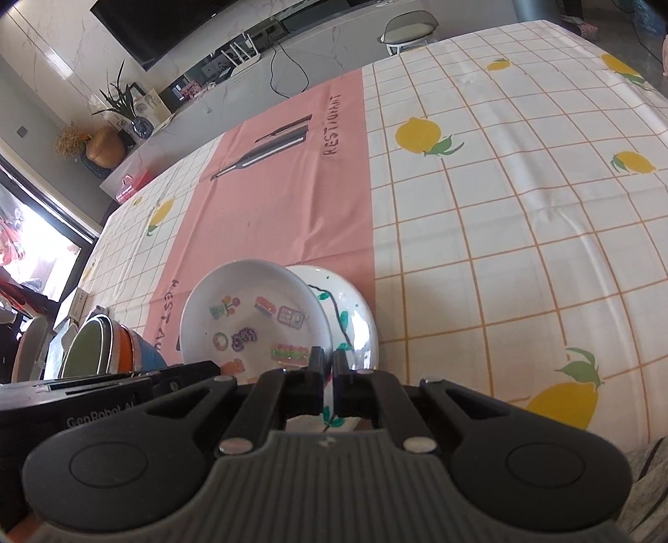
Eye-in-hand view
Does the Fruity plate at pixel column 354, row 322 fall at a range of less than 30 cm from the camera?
Yes
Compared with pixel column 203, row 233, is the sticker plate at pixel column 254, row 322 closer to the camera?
Yes
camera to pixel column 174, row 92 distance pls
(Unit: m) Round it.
1.72 m
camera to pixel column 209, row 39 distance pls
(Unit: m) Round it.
1.39 m
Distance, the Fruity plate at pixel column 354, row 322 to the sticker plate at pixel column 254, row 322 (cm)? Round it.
6 cm
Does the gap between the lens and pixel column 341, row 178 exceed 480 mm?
No
